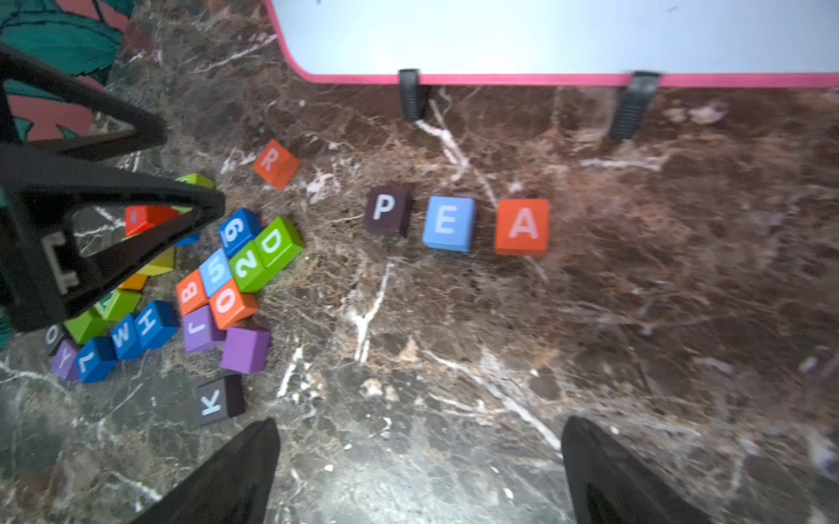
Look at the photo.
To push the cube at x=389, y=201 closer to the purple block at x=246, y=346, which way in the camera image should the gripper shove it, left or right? left
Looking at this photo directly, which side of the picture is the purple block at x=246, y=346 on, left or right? left
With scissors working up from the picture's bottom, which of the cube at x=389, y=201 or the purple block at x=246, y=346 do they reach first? the purple block
